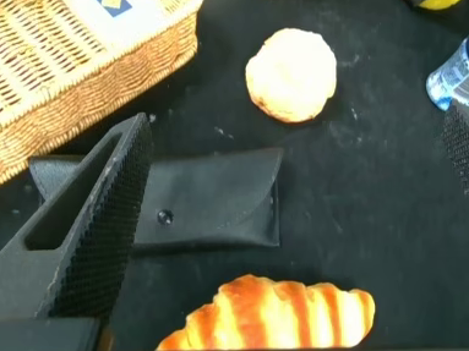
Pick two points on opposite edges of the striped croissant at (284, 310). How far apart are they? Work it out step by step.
True size ≈ 12.2 cm
Endpoints: (193, 313), (374, 309)
Apparent size = √((374 − 193)² + (313 − 309)²) = 181 px
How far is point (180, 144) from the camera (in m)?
0.317
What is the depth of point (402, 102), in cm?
38.0
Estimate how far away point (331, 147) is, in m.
0.342
